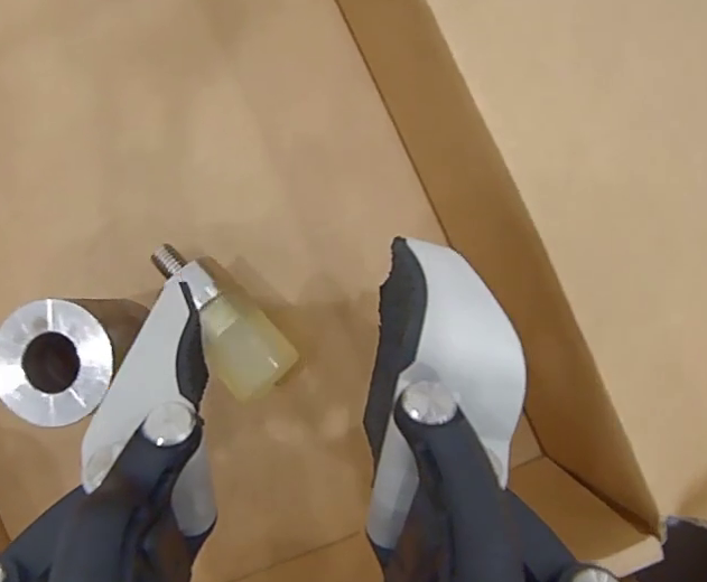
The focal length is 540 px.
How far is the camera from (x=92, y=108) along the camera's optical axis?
196 mm

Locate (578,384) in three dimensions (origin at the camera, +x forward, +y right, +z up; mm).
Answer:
(142, 57, -24)

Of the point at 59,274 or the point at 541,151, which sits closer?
the point at 541,151

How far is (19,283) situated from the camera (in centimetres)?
19.7

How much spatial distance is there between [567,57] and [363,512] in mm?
160

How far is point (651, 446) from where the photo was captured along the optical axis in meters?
0.131

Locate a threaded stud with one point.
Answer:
(247, 351)

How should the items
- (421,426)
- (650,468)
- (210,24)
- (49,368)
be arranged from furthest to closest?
(210,24), (49,368), (650,468), (421,426)

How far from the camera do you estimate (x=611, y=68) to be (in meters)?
0.146

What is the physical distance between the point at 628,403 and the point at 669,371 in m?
0.015

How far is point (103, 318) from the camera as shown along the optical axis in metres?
0.153

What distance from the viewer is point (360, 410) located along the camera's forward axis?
0.642ft

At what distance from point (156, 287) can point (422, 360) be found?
0.132 metres

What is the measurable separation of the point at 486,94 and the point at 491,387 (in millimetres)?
73

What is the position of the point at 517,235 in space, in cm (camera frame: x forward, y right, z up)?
(13.9, 4.1, 1.4)

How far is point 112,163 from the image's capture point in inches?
7.73

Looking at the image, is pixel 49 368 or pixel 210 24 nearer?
pixel 49 368

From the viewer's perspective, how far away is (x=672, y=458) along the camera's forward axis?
13.3 cm
